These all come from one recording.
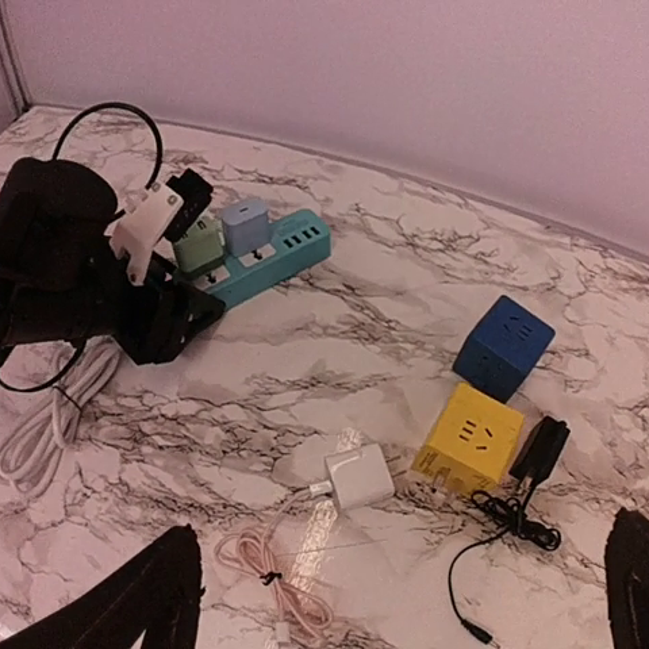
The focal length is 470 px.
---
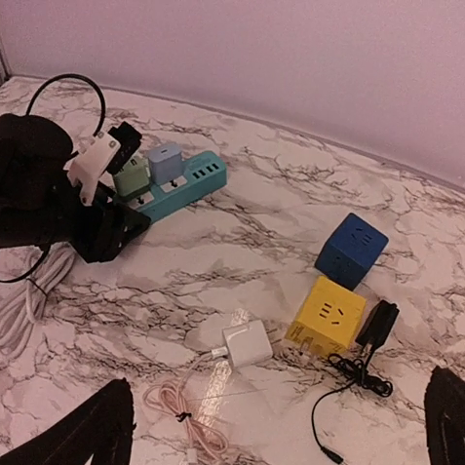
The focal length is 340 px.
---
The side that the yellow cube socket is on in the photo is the right.
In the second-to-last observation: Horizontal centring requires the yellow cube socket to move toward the left.
